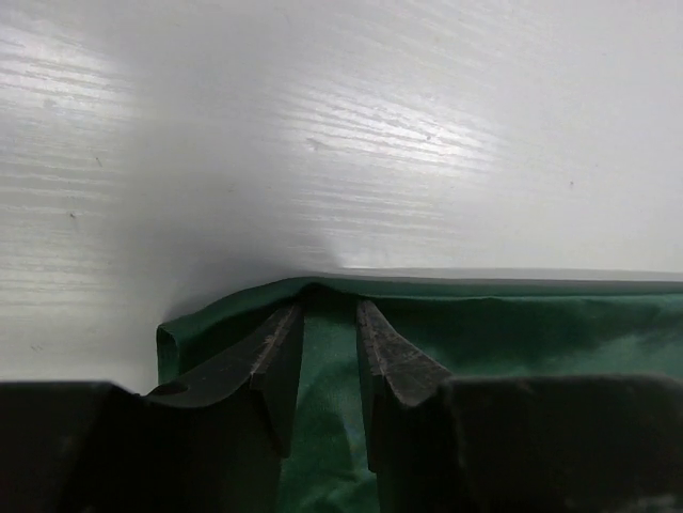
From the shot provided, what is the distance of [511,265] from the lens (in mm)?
177

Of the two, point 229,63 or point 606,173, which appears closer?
point 229,63

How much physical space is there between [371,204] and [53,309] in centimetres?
10.3

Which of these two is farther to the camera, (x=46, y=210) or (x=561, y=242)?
(x=561, y=242)

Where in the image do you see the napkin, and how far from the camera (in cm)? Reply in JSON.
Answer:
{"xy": [512, 331], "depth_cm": 19.7}

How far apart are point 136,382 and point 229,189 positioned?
0.073m

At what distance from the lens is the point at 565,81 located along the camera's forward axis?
0.149m

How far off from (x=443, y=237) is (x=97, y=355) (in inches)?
4.93

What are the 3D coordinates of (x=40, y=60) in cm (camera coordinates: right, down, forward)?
(-7.2, -4.8, 9.8)

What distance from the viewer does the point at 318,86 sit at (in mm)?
121

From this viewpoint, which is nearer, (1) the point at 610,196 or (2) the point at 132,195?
(2) the point at 132,195

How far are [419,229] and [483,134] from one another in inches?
1.57

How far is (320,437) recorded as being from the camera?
17.7 cm

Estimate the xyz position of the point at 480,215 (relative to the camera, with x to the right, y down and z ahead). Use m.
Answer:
(0.052, -0.018, 0.160)

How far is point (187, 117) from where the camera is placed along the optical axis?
0.370ft

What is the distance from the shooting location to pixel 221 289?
13.7 cm

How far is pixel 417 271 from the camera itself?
6.35 inches

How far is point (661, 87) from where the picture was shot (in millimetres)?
165
